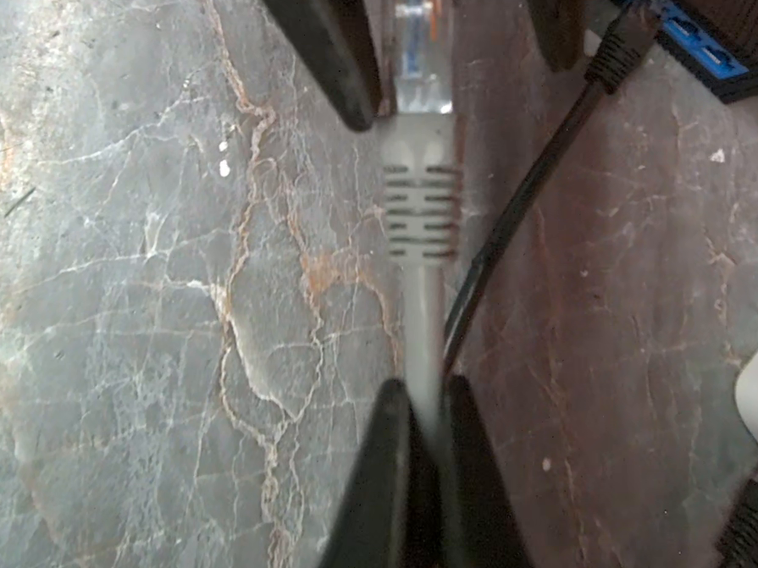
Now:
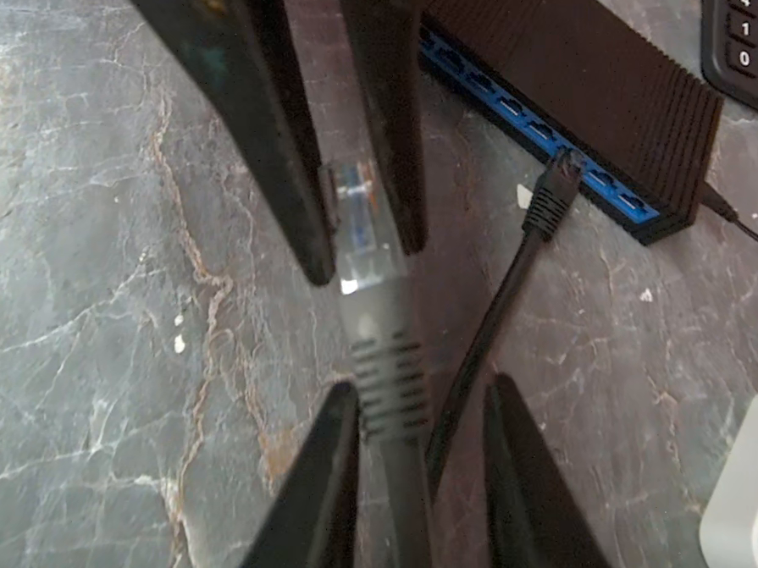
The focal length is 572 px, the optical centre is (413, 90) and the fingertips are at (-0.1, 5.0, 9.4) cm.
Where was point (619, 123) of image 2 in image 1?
out of view
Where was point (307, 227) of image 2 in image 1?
[336, 63]
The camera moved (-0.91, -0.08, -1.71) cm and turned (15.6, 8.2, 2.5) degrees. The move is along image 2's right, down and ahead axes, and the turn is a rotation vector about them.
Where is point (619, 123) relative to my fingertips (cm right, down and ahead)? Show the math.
Same point in image 1: out of view, so can't triangulate
Depth by eye ≈ 22.2 cm
Right of the camera = (x - centre x) · depth / focal length = (619 - 413) · 22.2 / 572 = 8.0 cm
Down from the camera = (y - centre y) · depth / focal length = (123 - 90) · 22.2 / 572 = 1.3 cm
From the fingertips = (right, down, depth) - fingertips = (8.0, 1.3, 22.2) - (-0.1, 5.0, 9.4) = (8.1, -3.7, 12.8) cm
Between the fingers? no
